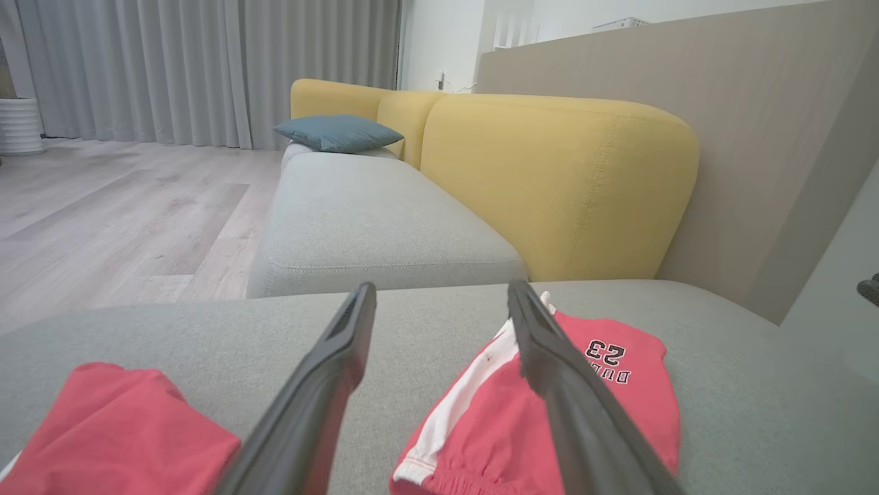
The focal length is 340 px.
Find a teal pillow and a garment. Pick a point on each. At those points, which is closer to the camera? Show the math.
Teal pillow: at (327, 133), depth ≈ 154.8 cm
Garment: at (481, 451), depth ≈ 20.6 cm
Depths: 20.6 < 154.8
Answer: garment
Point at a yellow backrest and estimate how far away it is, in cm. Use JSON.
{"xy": [568, 169], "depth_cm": 68.1}
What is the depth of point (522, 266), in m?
0.764
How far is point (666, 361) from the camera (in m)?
0.380
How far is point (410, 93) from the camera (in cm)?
196.4
